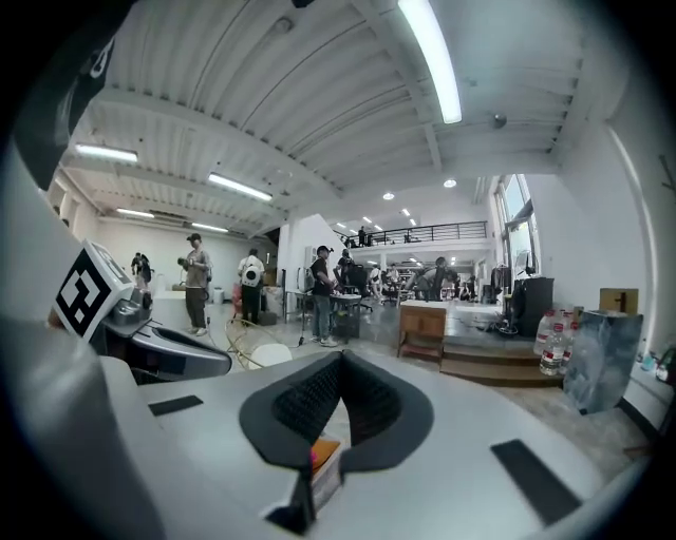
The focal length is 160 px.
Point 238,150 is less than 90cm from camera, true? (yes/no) no
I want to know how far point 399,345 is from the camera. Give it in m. Its depth is about 2.029m.
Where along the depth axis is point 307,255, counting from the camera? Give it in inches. 200.7in.
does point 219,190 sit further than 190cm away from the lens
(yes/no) yes
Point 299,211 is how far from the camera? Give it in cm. Somewhere near 388.5cm.
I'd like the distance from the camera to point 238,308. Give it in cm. It's roughly 308.1cm from the lens.
